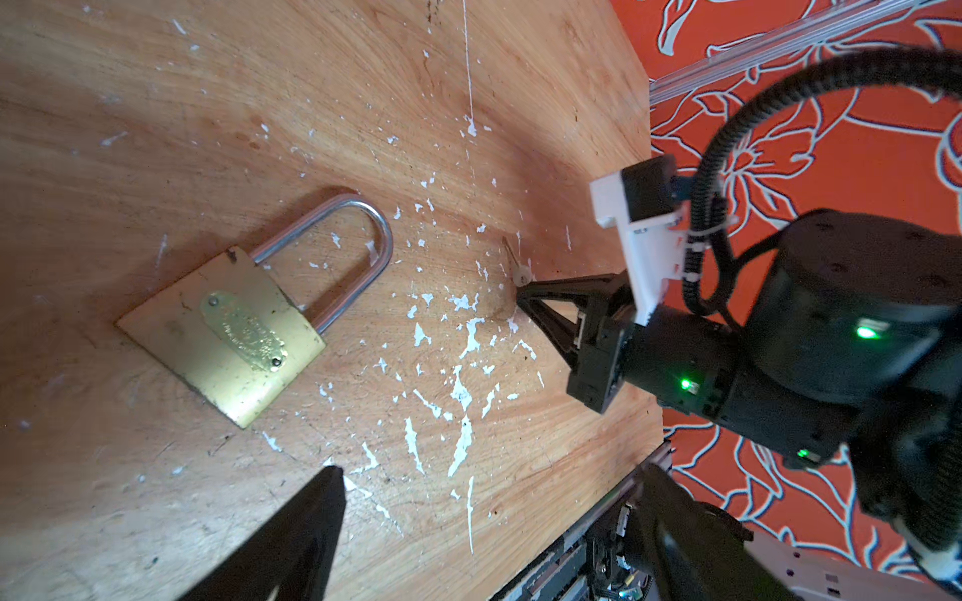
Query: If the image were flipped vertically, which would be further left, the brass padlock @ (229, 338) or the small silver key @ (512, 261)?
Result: The brass padlock
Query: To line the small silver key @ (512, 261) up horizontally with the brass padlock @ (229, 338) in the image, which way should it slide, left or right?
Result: Left
